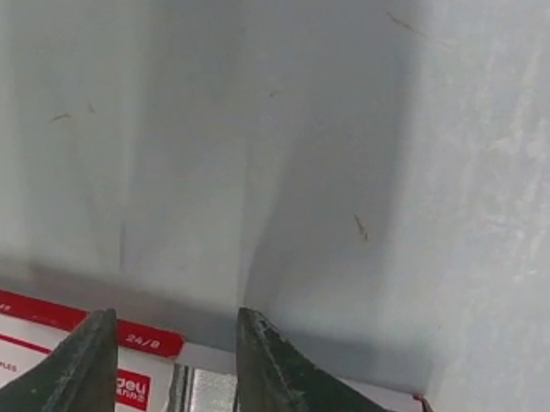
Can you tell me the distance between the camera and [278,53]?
13.2 cm

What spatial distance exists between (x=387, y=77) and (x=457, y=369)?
0.067 m

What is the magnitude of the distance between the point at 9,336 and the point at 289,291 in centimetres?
7.1

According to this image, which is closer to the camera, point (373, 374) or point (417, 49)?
point (417, 49)

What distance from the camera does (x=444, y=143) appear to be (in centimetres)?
13.3

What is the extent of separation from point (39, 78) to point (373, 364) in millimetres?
100

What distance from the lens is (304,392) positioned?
0.094m

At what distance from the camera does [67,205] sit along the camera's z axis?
0.151 meters

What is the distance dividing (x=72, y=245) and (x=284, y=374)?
2.98 inches

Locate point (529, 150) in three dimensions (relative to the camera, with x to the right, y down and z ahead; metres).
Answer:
(0.047, -0.010, 0.131)

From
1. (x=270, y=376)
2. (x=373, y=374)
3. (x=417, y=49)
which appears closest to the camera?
(x=270, y=376)

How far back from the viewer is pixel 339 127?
13.5 cm

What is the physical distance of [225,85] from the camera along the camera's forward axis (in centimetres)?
13.6

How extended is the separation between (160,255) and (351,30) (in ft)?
0.213

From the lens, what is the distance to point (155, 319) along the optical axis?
0.516 ft

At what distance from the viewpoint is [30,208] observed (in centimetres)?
15.4

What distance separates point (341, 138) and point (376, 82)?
1.3cm

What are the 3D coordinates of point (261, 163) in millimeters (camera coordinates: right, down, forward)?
(-3, -9, 140)

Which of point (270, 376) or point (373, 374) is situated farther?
point (373, 374)

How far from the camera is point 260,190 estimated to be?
143 mm

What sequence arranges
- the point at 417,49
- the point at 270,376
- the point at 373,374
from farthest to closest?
the point at 373,374 → the point at 417,49 → the point at 270,376

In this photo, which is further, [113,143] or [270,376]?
[113,143]

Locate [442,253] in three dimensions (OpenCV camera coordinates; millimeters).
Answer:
(34, 10, 141)
